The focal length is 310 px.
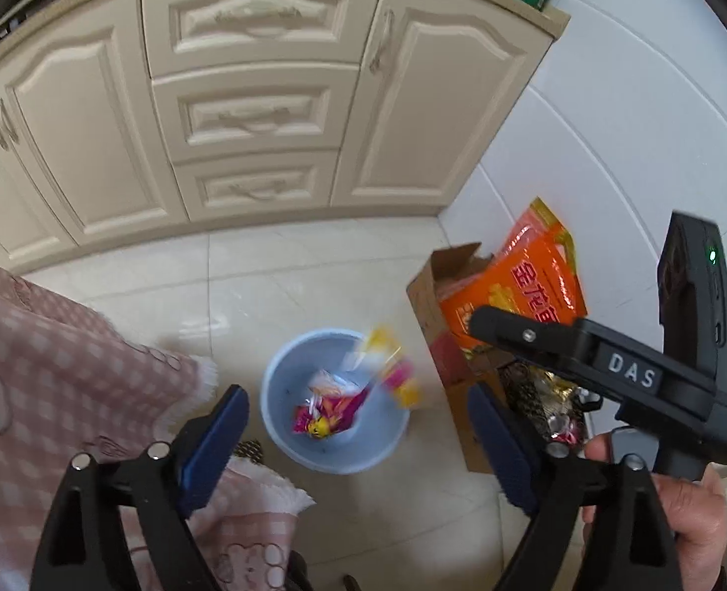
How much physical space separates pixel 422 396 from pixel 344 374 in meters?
0.24

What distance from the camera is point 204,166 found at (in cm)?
59.6

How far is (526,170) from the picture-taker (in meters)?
0.64

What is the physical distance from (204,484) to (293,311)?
0.75 metres

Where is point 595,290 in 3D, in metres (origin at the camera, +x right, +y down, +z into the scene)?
(0.492, -0.016, 0.511)

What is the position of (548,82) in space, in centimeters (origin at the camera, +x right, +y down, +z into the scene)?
(42.8, -49.3, 47.6)

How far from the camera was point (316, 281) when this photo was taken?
0.85m

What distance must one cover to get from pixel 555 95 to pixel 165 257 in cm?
111.3

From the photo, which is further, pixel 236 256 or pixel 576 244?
pixel 236 256

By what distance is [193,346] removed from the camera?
2.274 ft

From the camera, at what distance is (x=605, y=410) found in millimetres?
494

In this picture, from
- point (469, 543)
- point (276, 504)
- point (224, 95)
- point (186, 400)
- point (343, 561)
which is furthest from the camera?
point (469, 543)

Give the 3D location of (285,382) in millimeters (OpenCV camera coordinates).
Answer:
(-160, 179, 599)

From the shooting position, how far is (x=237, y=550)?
17.0 cm

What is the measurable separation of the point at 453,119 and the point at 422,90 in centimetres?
13.2

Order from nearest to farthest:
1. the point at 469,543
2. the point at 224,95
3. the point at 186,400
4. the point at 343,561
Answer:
the point at 186,400 < the point at 224,95 < the point at 343,561 < the point at 469,543

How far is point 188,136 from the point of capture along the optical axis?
50.4 centimetres

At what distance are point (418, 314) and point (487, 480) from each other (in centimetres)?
54.0

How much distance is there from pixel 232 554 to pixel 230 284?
71.7 centimetres

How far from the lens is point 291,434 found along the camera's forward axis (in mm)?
603

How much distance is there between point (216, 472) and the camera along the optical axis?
7.6cm

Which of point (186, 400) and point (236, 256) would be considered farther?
point (236, 256)
